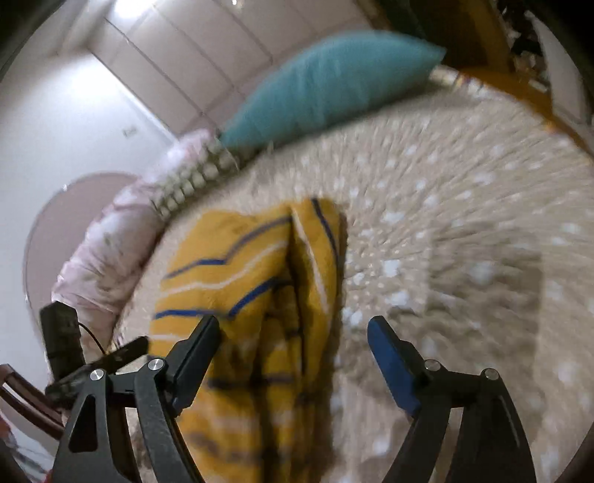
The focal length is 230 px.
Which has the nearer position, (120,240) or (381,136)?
(381,136)

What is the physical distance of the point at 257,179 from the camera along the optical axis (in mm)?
412

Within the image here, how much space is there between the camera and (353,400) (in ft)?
0.386

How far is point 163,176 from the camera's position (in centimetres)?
73.5

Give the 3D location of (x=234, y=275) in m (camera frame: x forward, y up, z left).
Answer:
(0.148, -0.013, 0.039)

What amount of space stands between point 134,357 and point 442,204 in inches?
12.41

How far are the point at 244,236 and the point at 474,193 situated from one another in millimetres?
191

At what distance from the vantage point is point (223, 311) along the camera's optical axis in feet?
0.430

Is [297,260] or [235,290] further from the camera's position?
[297,260]

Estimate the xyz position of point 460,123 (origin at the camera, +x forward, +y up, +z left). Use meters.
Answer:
(0.170, 0.147, -0.187)

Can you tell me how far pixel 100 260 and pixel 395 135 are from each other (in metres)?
0.770

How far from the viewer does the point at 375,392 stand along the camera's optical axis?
0.113 metres

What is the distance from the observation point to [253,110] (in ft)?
1.119

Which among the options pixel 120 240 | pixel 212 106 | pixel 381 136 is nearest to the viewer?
pixel 381 136

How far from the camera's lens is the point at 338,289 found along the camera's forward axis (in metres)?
0.174

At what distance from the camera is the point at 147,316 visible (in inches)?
15.50

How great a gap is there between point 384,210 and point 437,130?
4.95 inches

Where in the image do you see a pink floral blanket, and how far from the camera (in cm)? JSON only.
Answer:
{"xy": [111, 253], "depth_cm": 53.2}
